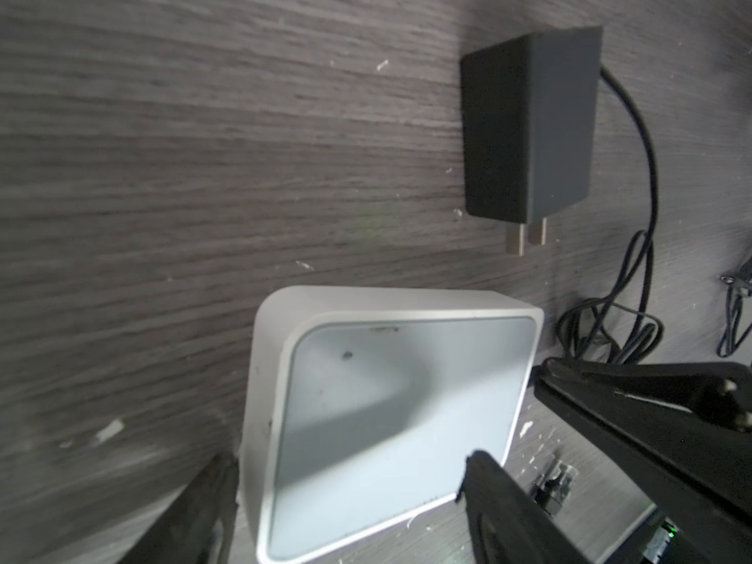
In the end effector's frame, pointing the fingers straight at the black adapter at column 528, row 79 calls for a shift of 2.0 in right and 3.6 in up.
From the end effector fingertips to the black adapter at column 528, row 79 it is 4.5 in.
